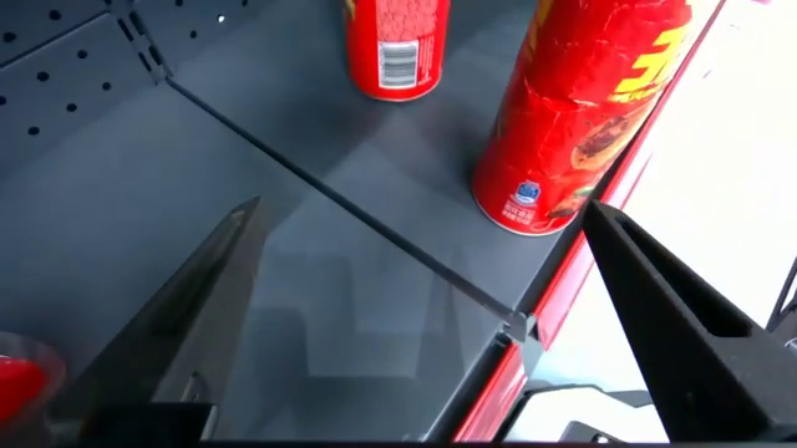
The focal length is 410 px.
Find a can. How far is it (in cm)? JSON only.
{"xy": [394, 26], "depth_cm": 23.5}
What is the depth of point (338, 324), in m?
0.211
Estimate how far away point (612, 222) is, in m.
0.116
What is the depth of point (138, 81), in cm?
28.2
